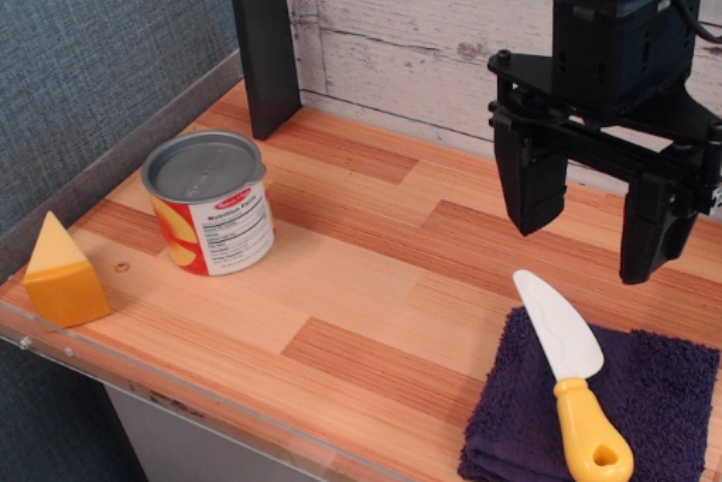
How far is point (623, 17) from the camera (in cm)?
26.6
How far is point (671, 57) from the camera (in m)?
0.295
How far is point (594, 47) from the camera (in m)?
0.278
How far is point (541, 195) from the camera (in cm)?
34.7
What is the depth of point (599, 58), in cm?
27.8
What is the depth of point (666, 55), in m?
0.292
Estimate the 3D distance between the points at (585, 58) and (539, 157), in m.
0.058
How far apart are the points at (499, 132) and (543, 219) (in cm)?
4.6
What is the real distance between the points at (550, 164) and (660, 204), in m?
0.066
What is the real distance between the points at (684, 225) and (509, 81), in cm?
8.6
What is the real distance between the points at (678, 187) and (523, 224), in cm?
7.7
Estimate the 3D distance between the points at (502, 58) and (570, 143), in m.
0.043
